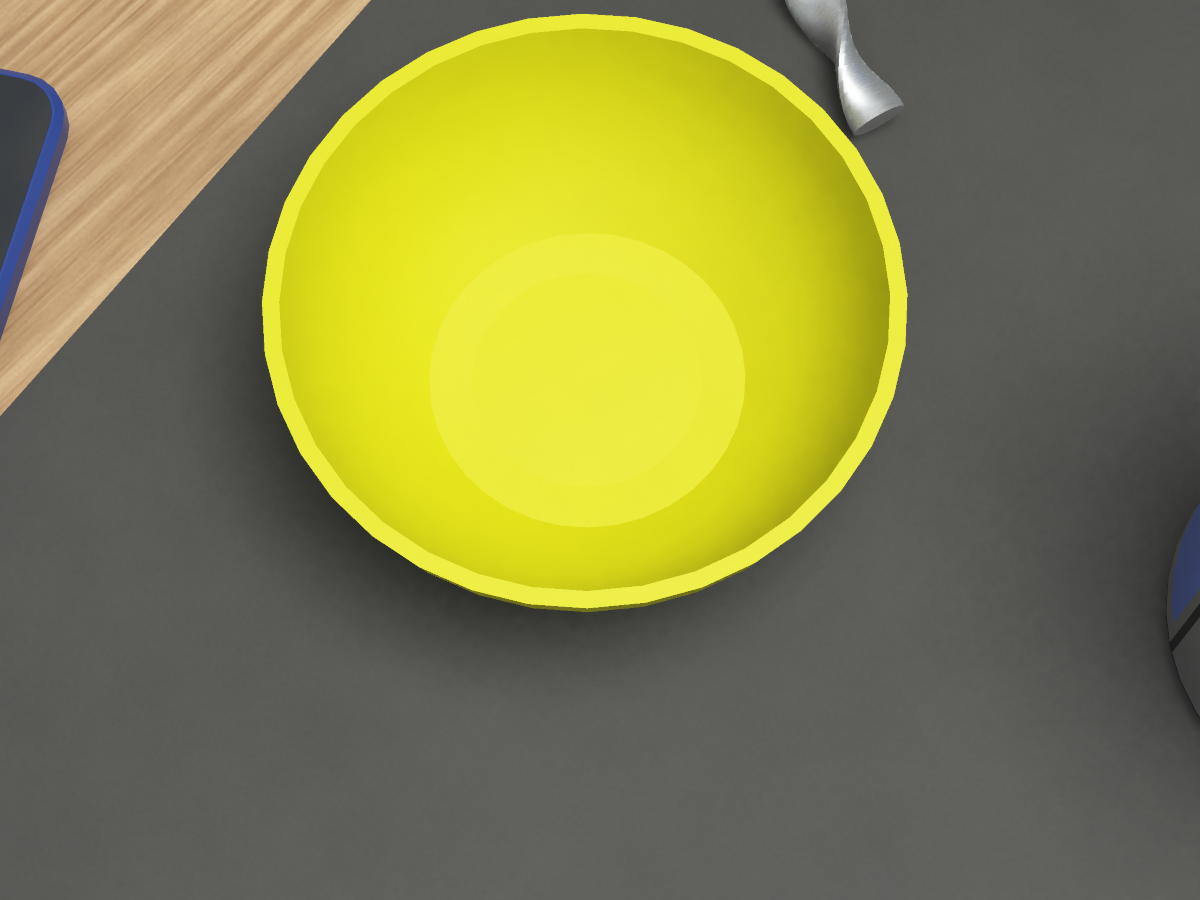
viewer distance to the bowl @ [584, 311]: 48 cm
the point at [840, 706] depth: 45 cm
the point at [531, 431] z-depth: 47 cm
